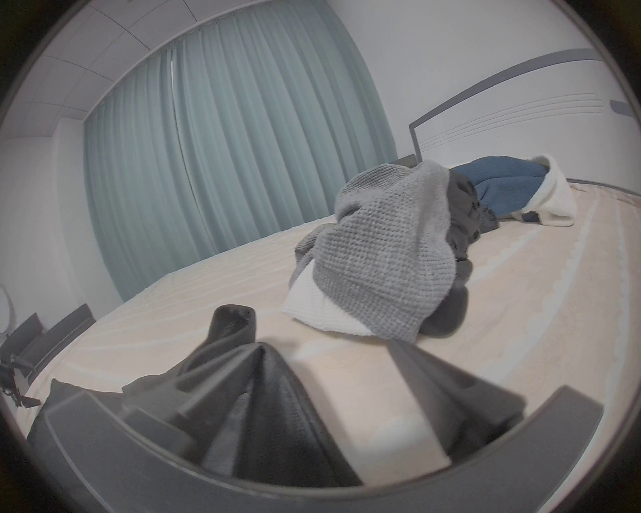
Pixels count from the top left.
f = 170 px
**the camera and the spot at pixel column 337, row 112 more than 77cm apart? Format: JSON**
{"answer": true}

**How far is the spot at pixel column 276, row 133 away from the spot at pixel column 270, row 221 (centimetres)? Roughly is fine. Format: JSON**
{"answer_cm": 70}

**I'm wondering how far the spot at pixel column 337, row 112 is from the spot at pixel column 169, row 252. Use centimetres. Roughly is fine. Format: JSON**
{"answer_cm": 194}

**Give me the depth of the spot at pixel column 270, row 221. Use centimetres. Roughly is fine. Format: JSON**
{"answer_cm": 132}

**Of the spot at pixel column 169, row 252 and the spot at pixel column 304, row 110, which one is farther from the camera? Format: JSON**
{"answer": "spot at pixel column 169, row 252"}

